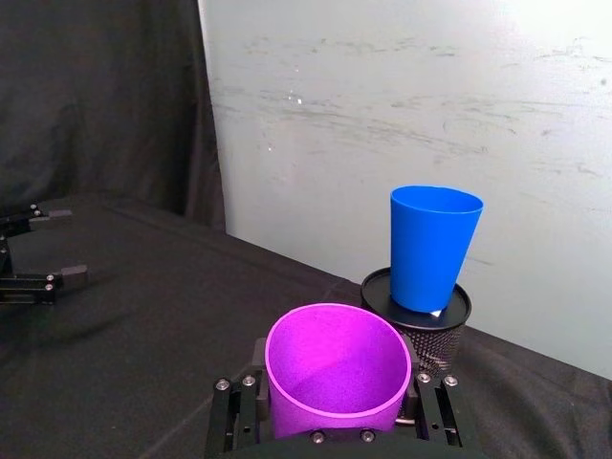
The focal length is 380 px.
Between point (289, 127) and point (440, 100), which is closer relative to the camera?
point (440, 100)

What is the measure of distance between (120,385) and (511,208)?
0.588m

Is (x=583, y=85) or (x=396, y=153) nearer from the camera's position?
(x=583, y=85)

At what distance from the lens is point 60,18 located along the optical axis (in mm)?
659

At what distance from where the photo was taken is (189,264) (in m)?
0.523

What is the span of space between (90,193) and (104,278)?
0.370 metres

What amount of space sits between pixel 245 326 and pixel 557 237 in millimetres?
491

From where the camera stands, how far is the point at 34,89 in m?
0.663

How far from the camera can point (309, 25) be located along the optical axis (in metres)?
0.719

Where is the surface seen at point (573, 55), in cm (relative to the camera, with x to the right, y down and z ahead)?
(35.5, -23.1, 49.4)

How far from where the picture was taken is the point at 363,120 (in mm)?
712

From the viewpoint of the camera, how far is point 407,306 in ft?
0.924

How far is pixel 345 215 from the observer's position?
811mm

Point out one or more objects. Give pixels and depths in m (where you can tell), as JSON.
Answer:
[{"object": "purple cup", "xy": [337, 369]}, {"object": "blue cup", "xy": [430, 247], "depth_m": 0.251}]

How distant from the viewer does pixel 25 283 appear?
293mm

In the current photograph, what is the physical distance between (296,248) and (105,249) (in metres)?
0.472

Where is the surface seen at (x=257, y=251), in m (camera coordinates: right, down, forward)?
(-0.071, 0.032, 0.562)

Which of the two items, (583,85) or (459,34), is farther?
(459,34)
